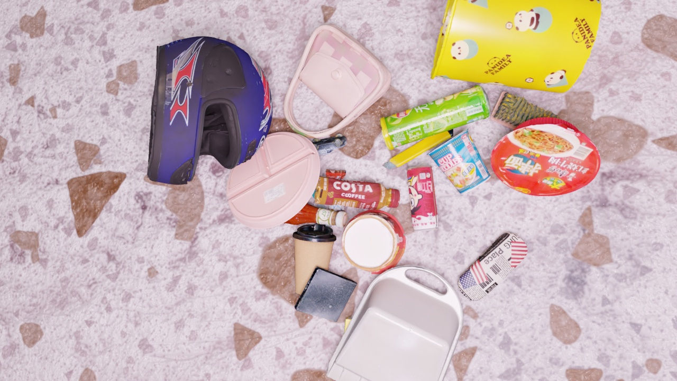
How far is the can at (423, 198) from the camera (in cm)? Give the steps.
Opposite edges: (419, 167), (425, 229)
Physical size across the view: about 13.0 cm
Size in the image = sqrt((425 - 419)^2 + (229 - 167)^2) = 62 px
Focal length: about 490 px
Depth = focal length * physical size / size in the image = 490 * 13.0 / 62 = 102.7 cm
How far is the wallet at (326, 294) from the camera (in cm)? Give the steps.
Opposite edges: (336, 274), (314, 316)
Physical size across the view: about 9.9 cm
Size in the image = sqrt((336 - 314)^2 + (316 - 274)^2) = 47 px
Depth = focal length * physical size / size in the image = 490 * 9.9 / 47 = 103.2 cm
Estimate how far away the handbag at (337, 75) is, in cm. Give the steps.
Opposite edges: (362, 45), (294, 131)
Physical size across the view: about 23.8 cm
Size in the image = sqrt((362 - 294)^2 + (131 - 45)^2) = 110 px
Depth = focal length * physical size / size in the image = 490 * 23.8 / 110 = 106.0 cm
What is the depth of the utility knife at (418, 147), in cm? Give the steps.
Opposite edges: (385, 167), (452, 129)
Physical size across the view: about 16.3 cm
Size in the image = sqrt((452 - 385)^2 + (167 - 129)^2) = 77 px
Depth = focal length * physical size / size in the image = 490 * 16.3 / 77 = 103.7 cm
